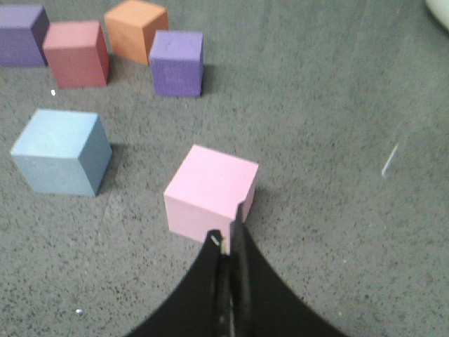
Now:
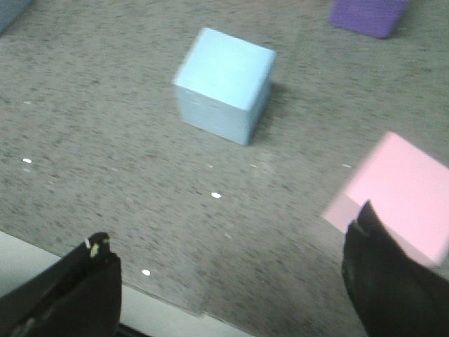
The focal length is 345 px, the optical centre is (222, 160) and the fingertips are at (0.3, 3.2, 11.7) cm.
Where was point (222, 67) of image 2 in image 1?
[54, 133]
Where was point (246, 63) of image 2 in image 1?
[75, 126]
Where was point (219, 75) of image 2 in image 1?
[52, 139]
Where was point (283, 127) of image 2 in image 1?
[128, 173]
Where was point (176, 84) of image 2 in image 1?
[14, 155]
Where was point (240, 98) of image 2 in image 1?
[71, 151]
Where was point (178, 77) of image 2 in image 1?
[16, 148]
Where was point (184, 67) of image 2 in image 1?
[21, 140]
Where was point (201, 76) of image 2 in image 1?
[36, 143]
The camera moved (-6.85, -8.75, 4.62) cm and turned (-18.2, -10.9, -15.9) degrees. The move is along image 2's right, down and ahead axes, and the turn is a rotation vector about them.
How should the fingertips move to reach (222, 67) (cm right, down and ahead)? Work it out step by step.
Same point in image 1: (54, 133)
Lens distortion: small
With the camera's turn undone = (54, 133) rotated by (18.2, 10.9, 15.9) degrees = (146, -16)
Disparity in y = -16 - 67 = -83 px
Pixels from centre = -16 - 160 = -176 px
Depth = (focal length × move down - pixels from centre × move ahead) / disparity = (345 × (-8.75) - (-176) × 4.62) / (-83) = (-3018.75 - (-813.12)) / (-83) = -2205.63 / (-83) = 26.6 cm
Right of the camera = (x - centre x) × depth / focal length = (222 - 222) × 26.6 / 345 = 0.0 cm
Down from the camera = (y - centre y) × depth / focal length = (67 - 160) × 26.6 / 345 = -7.2 cm
From the fingertips = (right, down, depth) - fingertips = (0.0, -7.2, 26.6) - (0.3, 3.2, 11.7) = (-0.3, -10.4, 14.9) cm
Would the fingertips close on that exact spot? no
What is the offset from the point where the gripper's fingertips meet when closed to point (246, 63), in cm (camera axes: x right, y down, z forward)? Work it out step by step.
Same point in image 1: (75, 126)
Lens distortion: small
With the camera's turn undone = (75, 126) rotated by (18.2, 10.9, 15.9) degrees = (167, -19)
Disparity in y = -19 - 63 = -82 px
Pixels from centre = -19 - 160 = -179 px
Depth = (focal length × move down - pixels from centre × move ahead) / disparity = (345 × (-8.75) - (-179) × 4.62) / (-82) = (-3018.75 - (-826.98)) / (-82) = -2191.77 / (-82) = 26.7 cm
Right of the camera = (x - centre x) × depth / focal length = (246 - 222) × 26.7 / 345 = 1.9 cm
Down from the camera = (y - centre y) × depth / focal length = (63 - 160) × 26.7 / 345 = -7.5 cm
From the fingertips = (right, down, depth) - fingertips = (1.9, -7.5, 26.7) - (0.3, 3.2, 11.7) = (1.6, -10.7, 15.0) cm
Would the fingertips close on that exact spot? no
